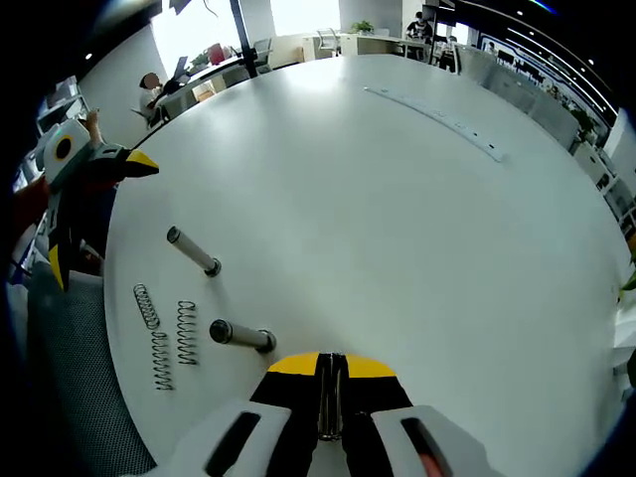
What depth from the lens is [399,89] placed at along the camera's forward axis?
32.6 cm

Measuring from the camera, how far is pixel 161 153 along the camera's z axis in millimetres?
301

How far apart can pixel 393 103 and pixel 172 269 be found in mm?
405

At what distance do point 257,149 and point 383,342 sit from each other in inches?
10.16

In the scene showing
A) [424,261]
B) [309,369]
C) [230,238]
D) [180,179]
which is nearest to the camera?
[309,369]

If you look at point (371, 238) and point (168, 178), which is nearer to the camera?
point (371, 238)

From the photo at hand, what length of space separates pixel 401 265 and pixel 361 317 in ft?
0.164

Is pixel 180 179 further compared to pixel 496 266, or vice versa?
pixel 180 179

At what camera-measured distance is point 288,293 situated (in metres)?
0.150

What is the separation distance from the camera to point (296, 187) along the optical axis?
0.198m

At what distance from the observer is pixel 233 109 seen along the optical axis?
0.335 meters

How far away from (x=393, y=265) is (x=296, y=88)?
437 mm

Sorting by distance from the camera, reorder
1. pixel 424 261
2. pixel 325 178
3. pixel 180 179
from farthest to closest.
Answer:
pixel 180 179 > pixel 325 178 > pixel 424 261

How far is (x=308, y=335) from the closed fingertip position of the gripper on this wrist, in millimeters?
21

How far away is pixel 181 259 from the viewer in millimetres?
172

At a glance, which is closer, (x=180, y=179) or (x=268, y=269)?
(x=268, y=269)

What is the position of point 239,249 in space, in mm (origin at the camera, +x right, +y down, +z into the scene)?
(-75, -4, 171)

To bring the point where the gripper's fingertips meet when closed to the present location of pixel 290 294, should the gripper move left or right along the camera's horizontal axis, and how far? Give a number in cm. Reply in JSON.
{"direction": "left", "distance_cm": 3.1}

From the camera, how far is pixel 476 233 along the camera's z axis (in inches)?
6.31

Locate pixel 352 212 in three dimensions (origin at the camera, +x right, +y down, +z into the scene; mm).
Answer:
(21, -37, 178)

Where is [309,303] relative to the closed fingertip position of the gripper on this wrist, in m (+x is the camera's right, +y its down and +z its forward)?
(-0.017, -0.028, 0.020)

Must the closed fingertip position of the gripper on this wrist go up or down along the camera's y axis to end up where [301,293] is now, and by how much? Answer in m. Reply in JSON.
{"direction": "up", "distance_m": 0.034}

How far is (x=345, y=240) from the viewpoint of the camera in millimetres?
166

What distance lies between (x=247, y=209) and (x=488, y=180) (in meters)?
0.278

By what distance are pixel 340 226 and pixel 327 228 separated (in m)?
0.011

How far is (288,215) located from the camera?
182 millimetres

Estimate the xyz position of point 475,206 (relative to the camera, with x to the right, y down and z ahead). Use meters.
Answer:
(0.152, -0.050, 0.174)
